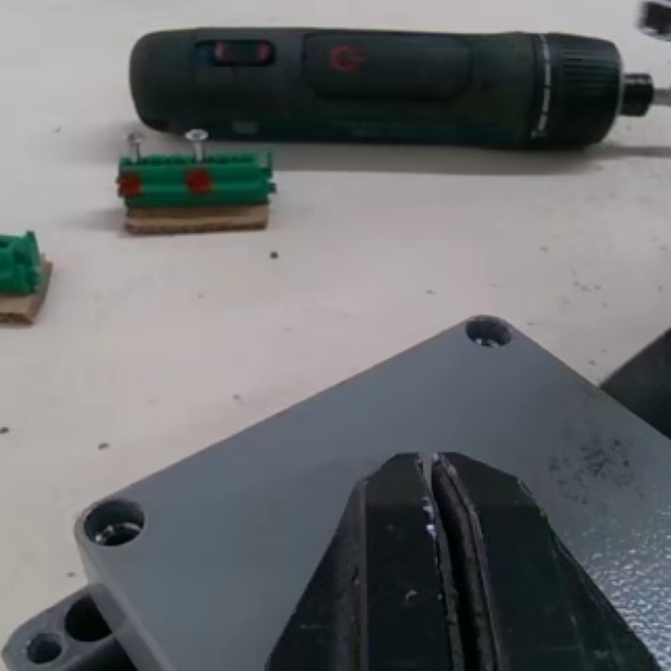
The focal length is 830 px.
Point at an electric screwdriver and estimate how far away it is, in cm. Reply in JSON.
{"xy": [280, 84], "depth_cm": 26.9}
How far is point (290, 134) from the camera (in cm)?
28.4
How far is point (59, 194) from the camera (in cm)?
25.9
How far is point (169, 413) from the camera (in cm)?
19.3
